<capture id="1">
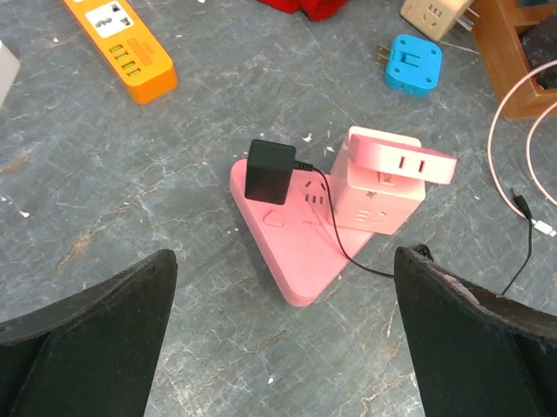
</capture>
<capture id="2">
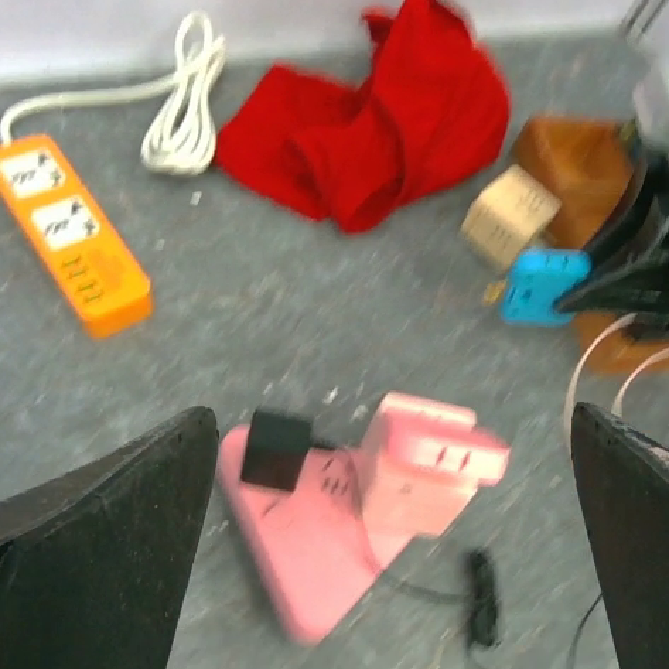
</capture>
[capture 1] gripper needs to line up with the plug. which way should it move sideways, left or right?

right

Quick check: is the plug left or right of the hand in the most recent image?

right

